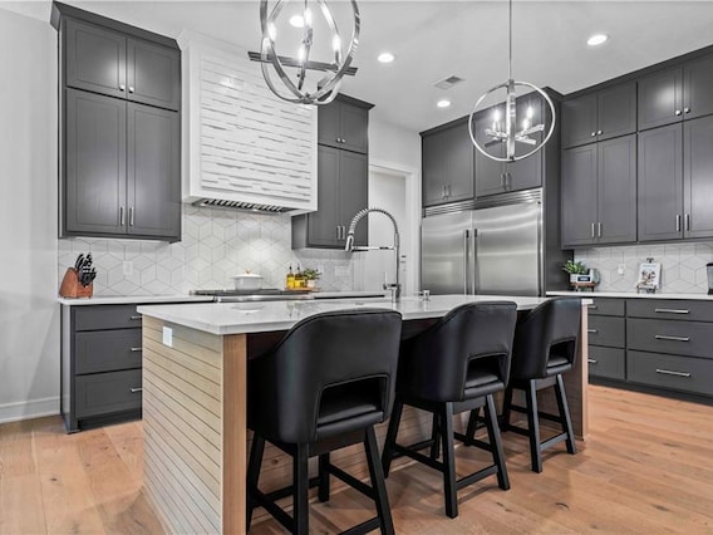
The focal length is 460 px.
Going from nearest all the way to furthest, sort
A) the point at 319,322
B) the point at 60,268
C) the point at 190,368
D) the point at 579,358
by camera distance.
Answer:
the point at 319,322, the point at 190,368, the point at 579,358, the point at 60,268

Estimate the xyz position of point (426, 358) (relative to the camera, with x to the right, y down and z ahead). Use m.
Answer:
(0.29, 0.38, 1.94)

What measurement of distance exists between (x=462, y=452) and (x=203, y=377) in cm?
166

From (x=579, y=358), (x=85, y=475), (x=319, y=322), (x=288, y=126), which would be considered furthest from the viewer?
(x=288, y=126)

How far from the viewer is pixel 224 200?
3.86 metres

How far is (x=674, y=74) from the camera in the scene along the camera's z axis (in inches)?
154

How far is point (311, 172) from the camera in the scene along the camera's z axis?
172 inches

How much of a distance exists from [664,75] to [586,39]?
97cm

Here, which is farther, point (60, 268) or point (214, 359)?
point (60, 268)

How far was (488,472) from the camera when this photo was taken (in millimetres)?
2090

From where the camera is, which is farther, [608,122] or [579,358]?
[608,122]

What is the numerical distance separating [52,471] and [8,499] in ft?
1.01

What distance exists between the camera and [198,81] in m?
3.66

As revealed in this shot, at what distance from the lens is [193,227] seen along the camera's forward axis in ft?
13.4

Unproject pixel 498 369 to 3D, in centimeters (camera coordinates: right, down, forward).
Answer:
(65, 47, 211)

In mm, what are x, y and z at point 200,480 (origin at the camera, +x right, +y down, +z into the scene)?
(-533, 726, 1595)

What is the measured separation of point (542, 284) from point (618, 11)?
2348mm

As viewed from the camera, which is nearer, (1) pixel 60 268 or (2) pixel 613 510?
(2) pixel 613 510

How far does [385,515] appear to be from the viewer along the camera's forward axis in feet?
5.49

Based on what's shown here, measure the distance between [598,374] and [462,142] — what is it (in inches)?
114

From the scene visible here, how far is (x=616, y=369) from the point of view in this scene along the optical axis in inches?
160

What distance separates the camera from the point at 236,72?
12.6 feet

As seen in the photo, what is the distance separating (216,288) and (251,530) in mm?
2652
